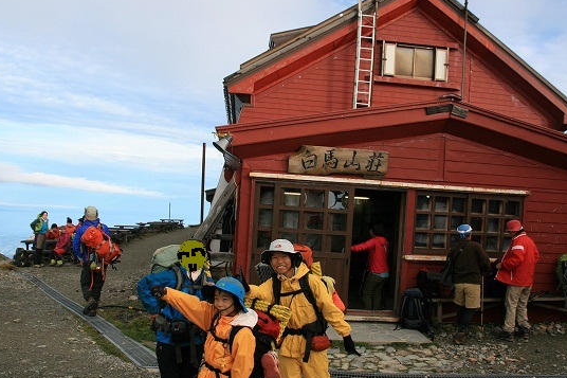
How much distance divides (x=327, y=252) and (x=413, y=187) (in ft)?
6.48

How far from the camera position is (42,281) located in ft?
42.6

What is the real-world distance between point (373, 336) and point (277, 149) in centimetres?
357

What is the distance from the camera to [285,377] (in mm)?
4516

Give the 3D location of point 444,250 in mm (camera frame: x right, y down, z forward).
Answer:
(3006, 1143, 9407)

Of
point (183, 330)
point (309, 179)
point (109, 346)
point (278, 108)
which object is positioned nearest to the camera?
point (183, 330)

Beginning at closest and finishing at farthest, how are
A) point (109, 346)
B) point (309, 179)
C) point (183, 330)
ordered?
point (183, 330) → point (109, 346) → point (309, 179)

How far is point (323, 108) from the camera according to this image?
12739 millimetres

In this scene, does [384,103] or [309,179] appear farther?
[384,103]

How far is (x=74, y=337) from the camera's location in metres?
7.73

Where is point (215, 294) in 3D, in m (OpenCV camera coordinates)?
(-0.53, 0.83, 3.97)

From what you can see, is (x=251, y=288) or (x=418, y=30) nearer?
(x=251, y=288)

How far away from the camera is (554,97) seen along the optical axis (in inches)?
525

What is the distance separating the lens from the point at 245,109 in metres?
12.5

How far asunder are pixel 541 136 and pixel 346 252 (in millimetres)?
4139

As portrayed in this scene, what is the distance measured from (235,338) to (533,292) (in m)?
7.92

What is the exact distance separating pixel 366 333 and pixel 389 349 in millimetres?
735

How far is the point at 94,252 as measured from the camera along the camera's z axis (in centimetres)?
900

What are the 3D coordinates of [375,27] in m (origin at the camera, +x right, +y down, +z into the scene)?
(2.24, -3.95, 12.51)

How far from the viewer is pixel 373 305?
10035 mm

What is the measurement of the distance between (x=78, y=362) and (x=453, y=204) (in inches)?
270

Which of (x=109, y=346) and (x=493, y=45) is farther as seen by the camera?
(x=493, y=45)

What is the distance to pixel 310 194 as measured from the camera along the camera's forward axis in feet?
29.8
